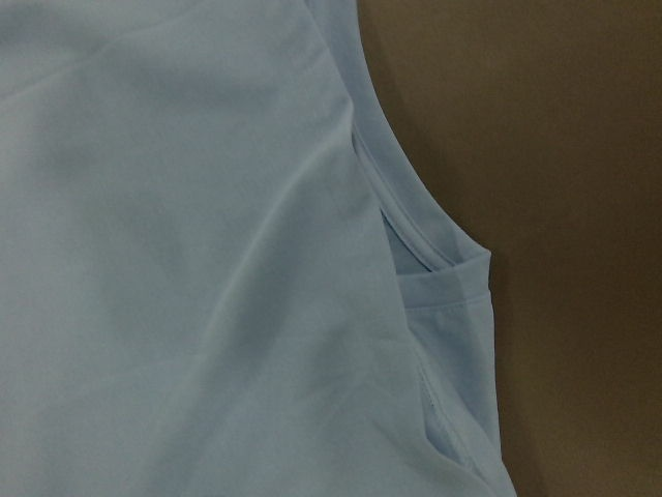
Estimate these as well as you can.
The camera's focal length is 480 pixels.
- Estimate the distance between the camera and the spot at pixel [375, 133]. I need it in cm. Format: JSON
- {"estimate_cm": 24.2}
- What is the distance between the camera and the spot at pixel [567, 268] (cm)? Format: JSON
- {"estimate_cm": 23.0}
- What distance separates the spot at pixel [192, 140] from the camera (cm)? Format: JSON
- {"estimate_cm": 26.0}
- What's the camera depth reading for the spot at pixel [565, 373] (cm)? Format: JSON
- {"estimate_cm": 23.1}
- Need depth of the spot at pixel [559, 424] from the camera. I need it in cm. Format: JSON
- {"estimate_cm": 23.3}
- How far does the camera sit from the spot at pixel [510, 230] (cm)? Format: JSON
- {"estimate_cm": 23.4}
- How much distance separates the camera from the spot at pixel [232, 386] (cm)? Format: JSON
- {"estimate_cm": 25.7}
